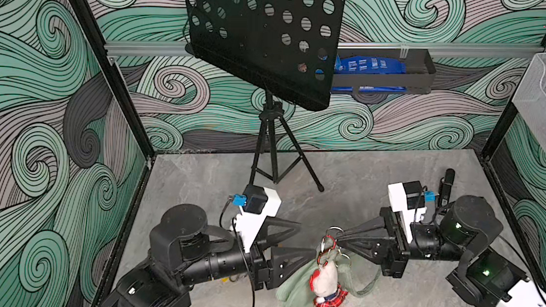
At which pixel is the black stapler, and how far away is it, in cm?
(447, 182), 110.4 cm
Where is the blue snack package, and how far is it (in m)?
(354, 64), 0.937 m
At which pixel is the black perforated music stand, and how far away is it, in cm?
(272, 14), 68.1 cm
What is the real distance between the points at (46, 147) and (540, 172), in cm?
126.1
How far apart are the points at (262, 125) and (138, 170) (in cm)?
54.9
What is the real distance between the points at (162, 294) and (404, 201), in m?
0.34
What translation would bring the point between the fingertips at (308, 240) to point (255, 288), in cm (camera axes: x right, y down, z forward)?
-7.6, 5.9, -5.6
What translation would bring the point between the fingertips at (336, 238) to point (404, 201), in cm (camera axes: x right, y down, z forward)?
8.9, -6.3, -7.4
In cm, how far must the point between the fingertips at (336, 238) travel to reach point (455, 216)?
18.1
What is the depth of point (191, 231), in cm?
43.8
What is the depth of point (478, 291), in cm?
51.3
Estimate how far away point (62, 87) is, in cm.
83.7
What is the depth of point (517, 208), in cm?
111.3
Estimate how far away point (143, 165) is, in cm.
125.5
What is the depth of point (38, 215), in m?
0.76
